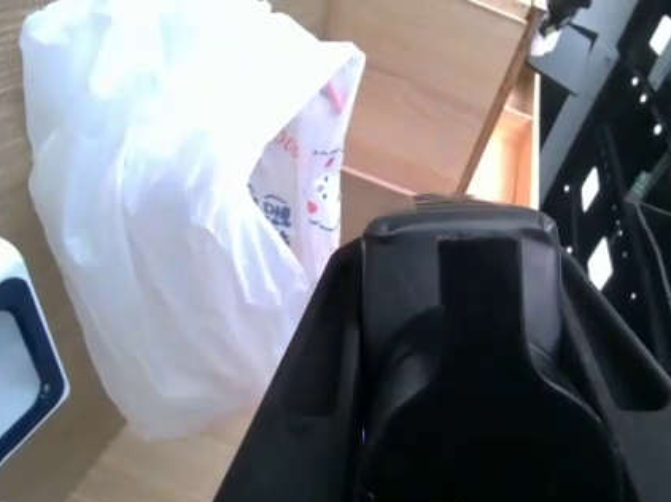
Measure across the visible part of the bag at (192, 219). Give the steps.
Real size ~ 20.3 cm
Opposite edges: (40, 219), (339, 219)
Size in pixels = 339 - 40 = 299 px
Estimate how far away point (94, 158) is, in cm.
24.5
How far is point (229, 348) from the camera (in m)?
0.293
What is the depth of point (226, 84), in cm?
25.2
